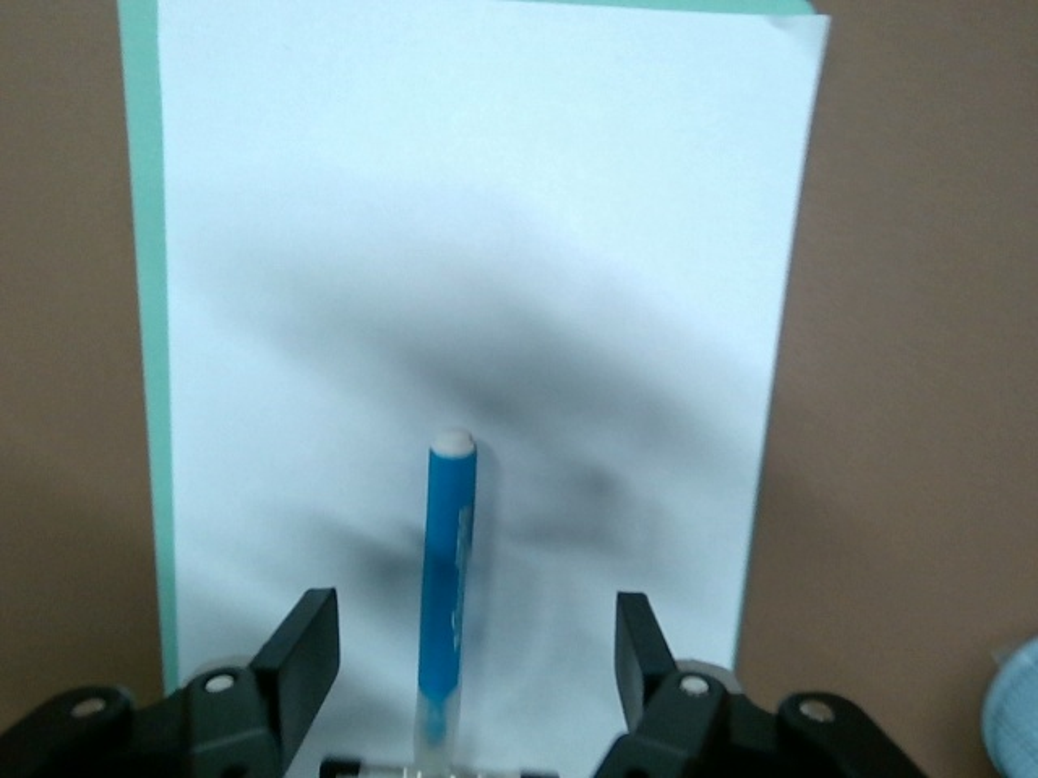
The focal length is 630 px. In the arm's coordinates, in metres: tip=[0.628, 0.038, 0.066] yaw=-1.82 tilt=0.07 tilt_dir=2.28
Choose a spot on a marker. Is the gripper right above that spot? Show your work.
Marker: pixel (445, 584)
Where the gripper would land: (497, 527)
Offset right in the picture ≈ -0.018 m
Offset up in the picture ≈ -0.017 m
Picture right, in the arm's axes = (cos(yaw), sin(yaw)) = (cos(-1.82), sin(-1.82)) = (-0.247, -0.969)
Picture up, in the arm's axes = (-sin(yaw), cos(yaw)) = (0.969, -0.247)
Move = offset right × picture right + offset up × picture up = -0.018 × (-0.247, -0.969) + (-0.017) × (0.969, -0.247) = (-0.012, 0.022) m
Goal = tip + move = (0.628, 0.038) + (-0.012, 0.022) = (0.616, 0.060) m
Length of the move = √((-0.012)² + 0.022²) = 0.025 m
Lined up (within 0.02 m)? 0.025 ≥ 0.02, so no
